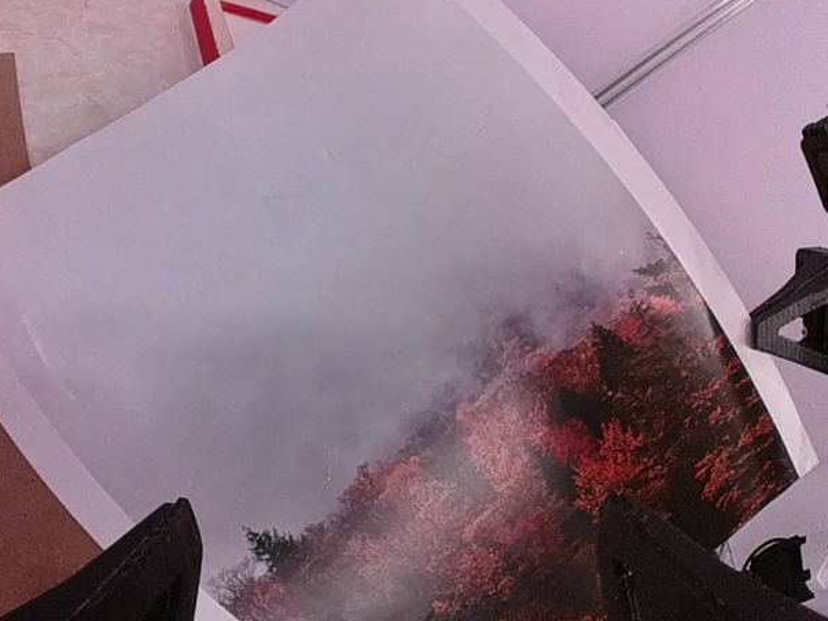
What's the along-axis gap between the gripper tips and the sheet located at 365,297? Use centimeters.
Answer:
13.2 centimeters from the fingertips.
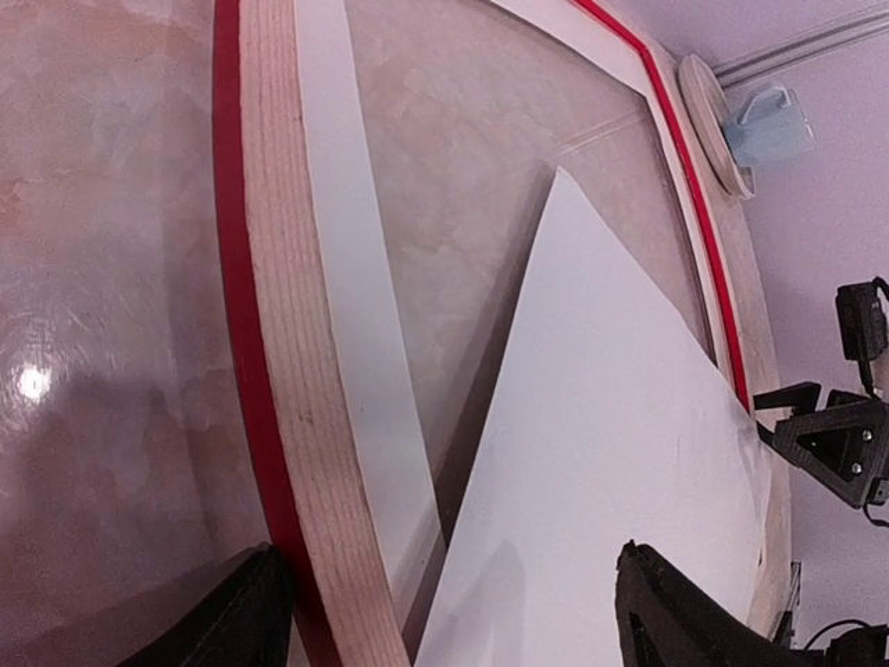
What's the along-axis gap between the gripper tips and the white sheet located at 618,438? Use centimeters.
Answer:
9.9 centimeters from the fingertips.
